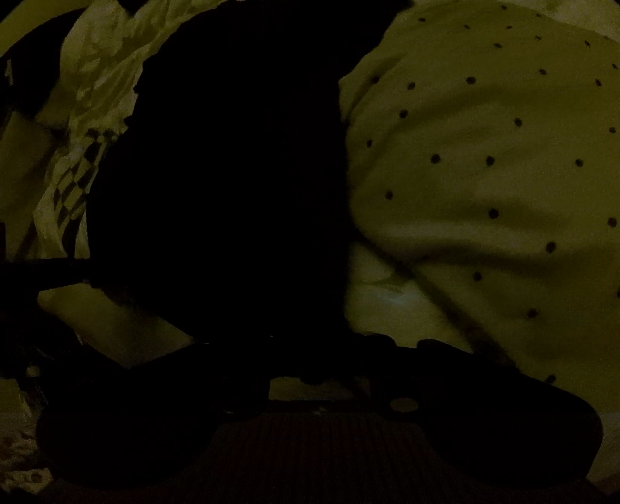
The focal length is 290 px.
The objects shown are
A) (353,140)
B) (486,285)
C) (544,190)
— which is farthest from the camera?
(353,140)

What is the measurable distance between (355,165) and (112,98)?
2.028 ft

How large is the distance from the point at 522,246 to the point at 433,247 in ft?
0.123

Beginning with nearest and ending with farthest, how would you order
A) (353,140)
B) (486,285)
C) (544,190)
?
1. (544,190)
2. (486,285)
3. (353,140)

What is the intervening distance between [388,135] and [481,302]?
0.262ft

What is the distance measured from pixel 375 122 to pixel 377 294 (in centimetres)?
8.6

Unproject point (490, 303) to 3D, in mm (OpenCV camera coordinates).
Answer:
(71, 21, 102)

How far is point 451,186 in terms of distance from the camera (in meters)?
0.100

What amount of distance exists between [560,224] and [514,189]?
2.2 centimetres

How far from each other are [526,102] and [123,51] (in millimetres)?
694

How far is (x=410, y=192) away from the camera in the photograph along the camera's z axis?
0.373 feet

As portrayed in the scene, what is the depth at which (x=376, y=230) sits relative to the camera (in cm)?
13.1

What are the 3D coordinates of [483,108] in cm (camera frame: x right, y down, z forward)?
(6.5, -5.6, 9.0)

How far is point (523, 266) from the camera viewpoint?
0.285 ft

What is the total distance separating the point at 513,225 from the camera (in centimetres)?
8.7

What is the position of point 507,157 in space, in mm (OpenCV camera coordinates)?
(70, -34, 86)

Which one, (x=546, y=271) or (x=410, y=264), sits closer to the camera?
(x=546, y=271)

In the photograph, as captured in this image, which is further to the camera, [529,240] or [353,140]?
[353,140]

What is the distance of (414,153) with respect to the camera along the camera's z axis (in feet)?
0.356

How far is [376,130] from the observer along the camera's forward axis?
4.66 inches

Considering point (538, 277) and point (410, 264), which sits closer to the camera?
point (538, 277)

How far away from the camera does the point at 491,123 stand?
0.089m

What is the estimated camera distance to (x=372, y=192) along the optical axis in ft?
0.422
